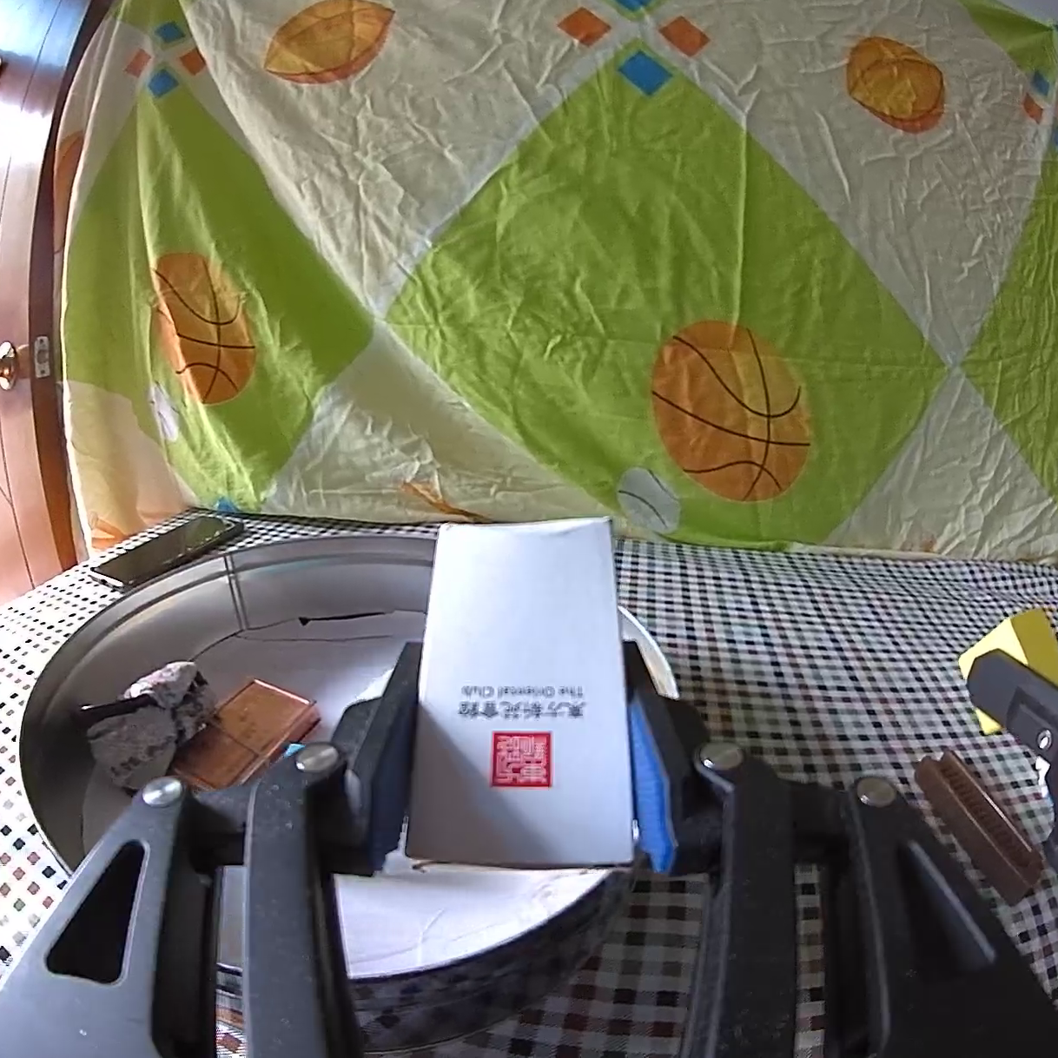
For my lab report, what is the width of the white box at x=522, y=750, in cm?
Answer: approx. 3.9 cm
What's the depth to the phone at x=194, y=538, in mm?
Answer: approx. 443 mm
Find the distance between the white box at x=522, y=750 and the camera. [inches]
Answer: approx. 3.6 in
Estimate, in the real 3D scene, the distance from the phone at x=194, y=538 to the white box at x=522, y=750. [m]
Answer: approx. 0.472 m
